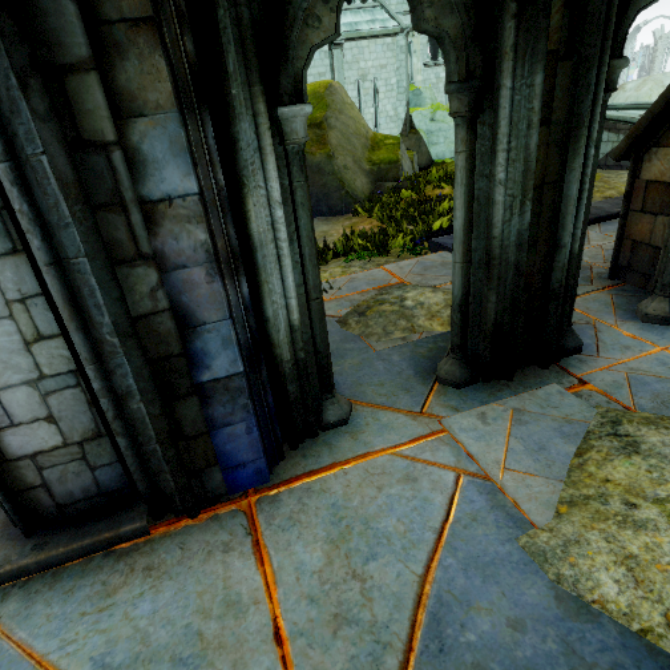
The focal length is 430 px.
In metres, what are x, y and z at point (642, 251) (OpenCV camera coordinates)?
(3.26, -0.89, 4.69)

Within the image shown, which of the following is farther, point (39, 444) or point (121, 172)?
point (39, 444)

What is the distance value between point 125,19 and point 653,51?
94232mm

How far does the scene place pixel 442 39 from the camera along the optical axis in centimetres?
246

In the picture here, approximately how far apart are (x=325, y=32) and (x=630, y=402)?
3.22 m

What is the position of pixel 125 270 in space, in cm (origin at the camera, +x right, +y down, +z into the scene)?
(-99, -31, 195)

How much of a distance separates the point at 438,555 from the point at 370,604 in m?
0.45

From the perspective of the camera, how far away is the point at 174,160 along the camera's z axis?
73.4 inches

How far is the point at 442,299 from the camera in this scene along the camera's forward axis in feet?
15.7

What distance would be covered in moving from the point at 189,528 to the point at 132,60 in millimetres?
2487

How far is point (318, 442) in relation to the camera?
3.16m

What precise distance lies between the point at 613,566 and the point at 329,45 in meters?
26.2

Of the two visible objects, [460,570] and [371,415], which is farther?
[371,415]

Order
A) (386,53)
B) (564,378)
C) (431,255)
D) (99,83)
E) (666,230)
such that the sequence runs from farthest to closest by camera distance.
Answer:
(386,53), (431,255), (666,230), (564,378), (99,83)

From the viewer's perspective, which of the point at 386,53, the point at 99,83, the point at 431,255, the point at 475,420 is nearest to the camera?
the point at 99,83

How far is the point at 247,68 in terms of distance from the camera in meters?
2.05

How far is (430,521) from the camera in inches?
98.5

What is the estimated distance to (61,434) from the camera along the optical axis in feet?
7.54

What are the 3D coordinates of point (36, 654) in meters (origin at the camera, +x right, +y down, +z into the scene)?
(-1.46, 1.56, 2.04)

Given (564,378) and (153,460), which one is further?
(564,378)

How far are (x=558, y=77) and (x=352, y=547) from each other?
308 cm

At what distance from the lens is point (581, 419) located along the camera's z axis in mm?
3113

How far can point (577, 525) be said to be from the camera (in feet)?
7.75
